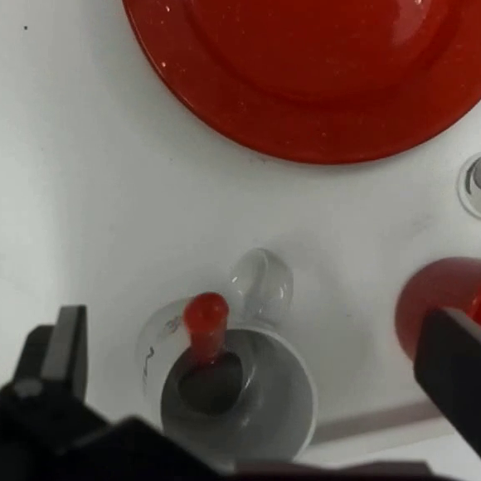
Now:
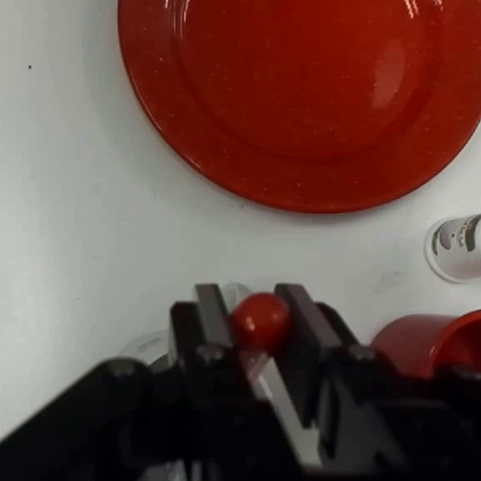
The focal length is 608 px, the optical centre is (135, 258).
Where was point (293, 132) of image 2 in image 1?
[313, 75]
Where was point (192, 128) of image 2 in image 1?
[206, 83]
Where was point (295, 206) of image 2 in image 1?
[321, 159]
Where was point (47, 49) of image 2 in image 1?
[41, 6]
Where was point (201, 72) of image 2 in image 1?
[211, 17]
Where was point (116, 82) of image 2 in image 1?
[119, 37]
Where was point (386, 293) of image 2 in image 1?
[417, 239]
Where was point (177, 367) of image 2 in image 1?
on the gripper
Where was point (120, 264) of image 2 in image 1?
[140, 233]
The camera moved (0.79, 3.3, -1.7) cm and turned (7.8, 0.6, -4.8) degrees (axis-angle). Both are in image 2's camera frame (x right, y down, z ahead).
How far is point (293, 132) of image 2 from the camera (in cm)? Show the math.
Same point in image 1: (313, 75)
Lens distortion: small
Corrected for the turn = (313, 75) rotated by (-7.8, -0.6, 4.8) degrees = (312, 177)
Parallax in y = 177 - 132 = 45 px
Pixels from centre = 177 - 258 = -81 px
Depth = (focal length * move down - pixels from centre * move ahead) / parallax = (608 * 3.3 - (-81) * (-1.7)) / 45 = (2006.4 - 137.7) / 45 = 1868.7 / 45 = 41.5 cm
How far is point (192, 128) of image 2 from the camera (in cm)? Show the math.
Same point in image 1: (206, 83)
Lens distortion: small
Corrected for the turn = (206, 83) rotated by (-7.8, -0.6, 4.8) degrees = (208, 176)
Parallax in y = 176 - 128 = 48 px
Pixels from centre = 176 - 258 = -82 px
Depth = (focal length * move down - pixels from centre * move ahead) / parallax = (608 * 3.3 - (-82) * (-1.7)) / 48 = (2006.4 - 139.4) / 48 = 1867 / 48 = 38.9 cm
